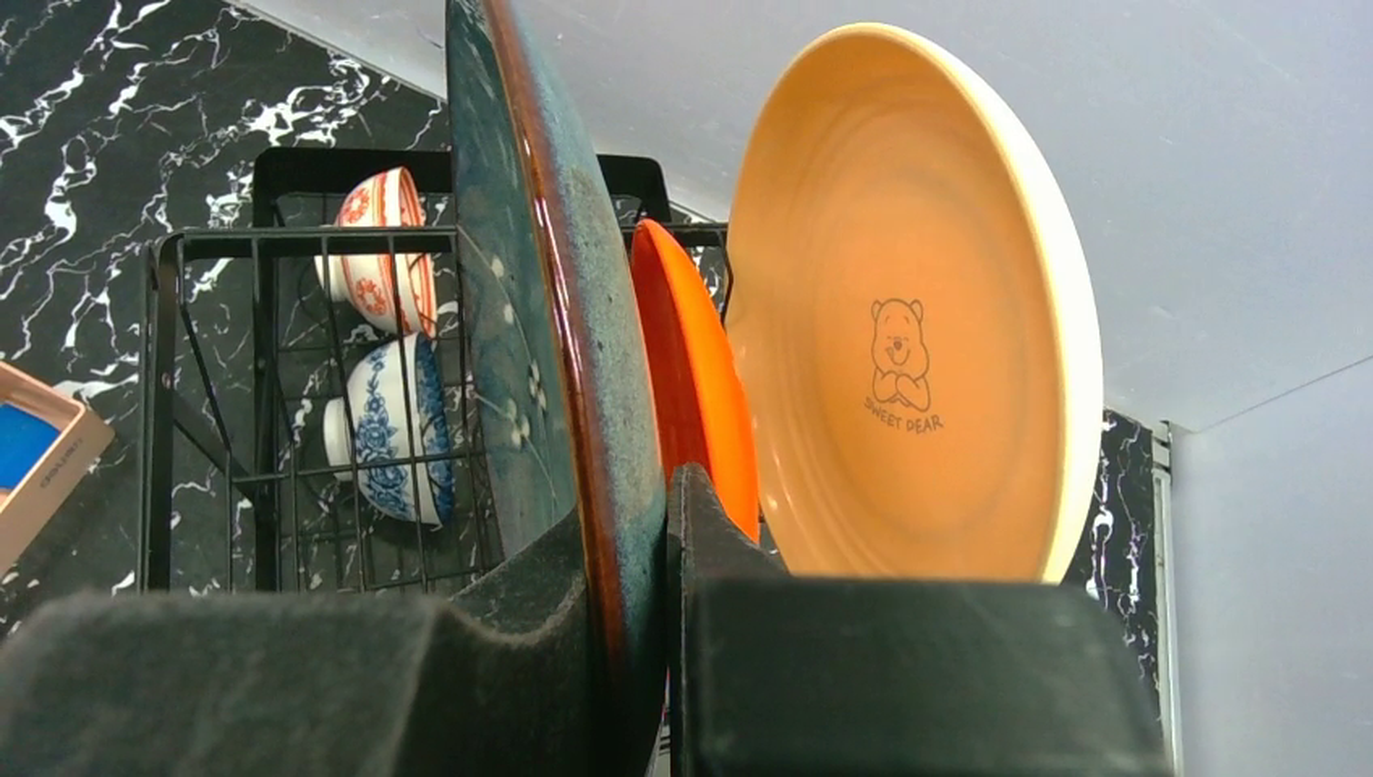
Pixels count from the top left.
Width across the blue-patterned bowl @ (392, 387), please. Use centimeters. I'd estimate 6.6 cm.
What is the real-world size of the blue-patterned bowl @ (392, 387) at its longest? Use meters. Roughly 0.094 m at its longest.
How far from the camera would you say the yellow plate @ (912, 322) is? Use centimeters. The yellow plate @ (912, 322) sits about 21.6 cm away.
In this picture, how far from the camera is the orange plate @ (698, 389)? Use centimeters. About 18.9 cm.
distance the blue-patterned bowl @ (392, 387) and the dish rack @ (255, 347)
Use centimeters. It comes to 15.1 cm.
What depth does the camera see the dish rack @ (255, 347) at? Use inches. Around 17.9 in.
